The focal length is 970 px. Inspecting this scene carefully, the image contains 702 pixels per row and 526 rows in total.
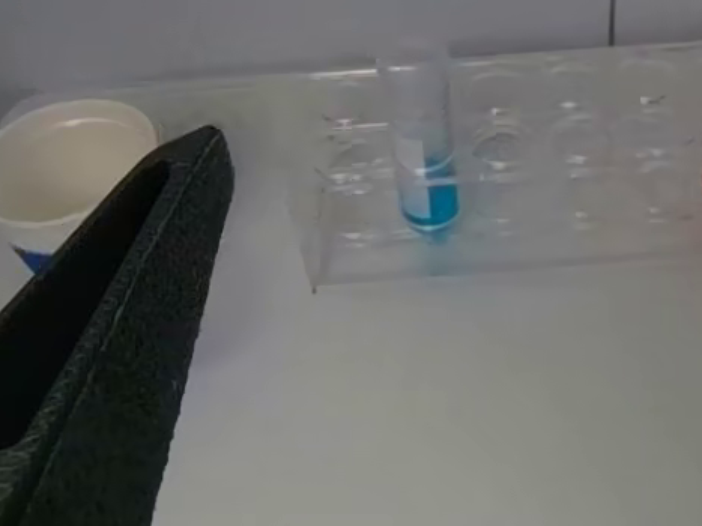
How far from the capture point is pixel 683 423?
0.425 meters

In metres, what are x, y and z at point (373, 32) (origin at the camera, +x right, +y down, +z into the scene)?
(0.015, -0.145, 0.610)

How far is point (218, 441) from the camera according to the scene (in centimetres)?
46.5

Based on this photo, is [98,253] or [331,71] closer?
[98,253]

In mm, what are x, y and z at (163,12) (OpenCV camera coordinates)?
(-111, -152, 605)

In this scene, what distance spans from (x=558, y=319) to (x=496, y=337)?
32 mm

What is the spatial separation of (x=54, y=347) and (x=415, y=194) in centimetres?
38.4

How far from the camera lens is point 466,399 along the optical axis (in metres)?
0.455

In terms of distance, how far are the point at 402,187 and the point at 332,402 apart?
0.348 feet

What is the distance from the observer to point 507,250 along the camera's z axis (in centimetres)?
50.6

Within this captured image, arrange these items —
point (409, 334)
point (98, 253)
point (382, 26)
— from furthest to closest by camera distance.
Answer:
point (382, 26) → point (409, 334) → point (98, 253)

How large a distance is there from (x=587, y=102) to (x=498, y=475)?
234mm

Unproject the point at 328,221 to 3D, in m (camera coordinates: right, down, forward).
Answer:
(-0.010, -0.023, 0.534)

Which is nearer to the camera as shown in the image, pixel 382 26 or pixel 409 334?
pixel 409 334

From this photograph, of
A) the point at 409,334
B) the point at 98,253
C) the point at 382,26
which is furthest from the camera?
the point at 382,26

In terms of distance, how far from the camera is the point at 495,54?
613 millimetres

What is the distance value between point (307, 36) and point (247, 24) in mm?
37

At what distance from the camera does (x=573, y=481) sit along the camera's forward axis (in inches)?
16.46

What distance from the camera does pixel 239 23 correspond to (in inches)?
23.97

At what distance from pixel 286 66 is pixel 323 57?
25 millimetres

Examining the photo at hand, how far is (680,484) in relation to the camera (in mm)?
407

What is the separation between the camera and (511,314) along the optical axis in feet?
1.579
